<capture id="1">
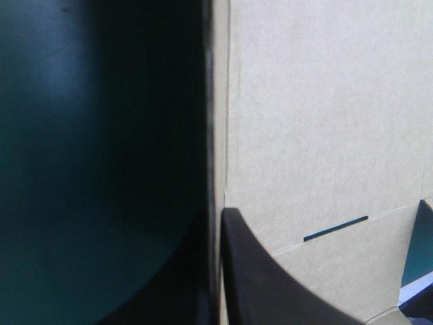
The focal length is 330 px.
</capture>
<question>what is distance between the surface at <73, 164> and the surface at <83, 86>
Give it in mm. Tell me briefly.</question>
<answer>~32 mm</answer>
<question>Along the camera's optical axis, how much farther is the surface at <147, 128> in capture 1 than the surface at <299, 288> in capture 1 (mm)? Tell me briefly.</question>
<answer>by 82 mm</answer>
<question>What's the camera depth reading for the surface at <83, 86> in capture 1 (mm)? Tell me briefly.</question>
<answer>Estimated at 134 mm.</answer>
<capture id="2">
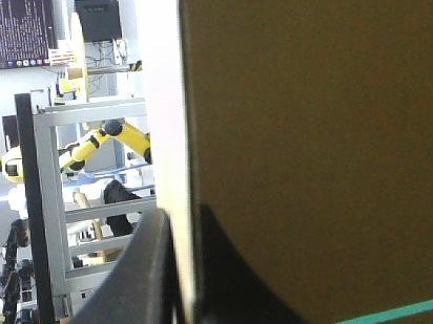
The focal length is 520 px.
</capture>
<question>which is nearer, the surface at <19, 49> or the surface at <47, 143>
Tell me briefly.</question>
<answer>Going with the surface at <47, 143>.</answer>
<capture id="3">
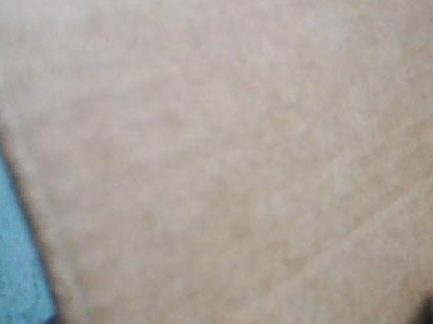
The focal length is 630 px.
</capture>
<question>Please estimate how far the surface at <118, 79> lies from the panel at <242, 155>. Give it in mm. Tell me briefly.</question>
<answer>roughly 21 mm</answer>
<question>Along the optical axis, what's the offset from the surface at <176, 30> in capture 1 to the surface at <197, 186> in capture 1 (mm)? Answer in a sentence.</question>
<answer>It's 26 mm farther away.</answer>
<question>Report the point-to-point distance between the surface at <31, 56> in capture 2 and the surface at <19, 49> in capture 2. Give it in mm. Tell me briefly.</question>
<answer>Best guess: 147 mm.</answer>
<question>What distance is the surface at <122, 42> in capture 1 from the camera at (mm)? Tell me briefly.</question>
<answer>Looks like 138 mm.</answer>
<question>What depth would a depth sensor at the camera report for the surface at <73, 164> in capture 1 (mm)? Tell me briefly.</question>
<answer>Roughly 139 mm.</answer>
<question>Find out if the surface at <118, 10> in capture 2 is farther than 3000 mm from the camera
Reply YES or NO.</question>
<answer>YES.</answer>
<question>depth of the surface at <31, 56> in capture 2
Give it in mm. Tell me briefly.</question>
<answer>Maybe 5284 mm.</answer>
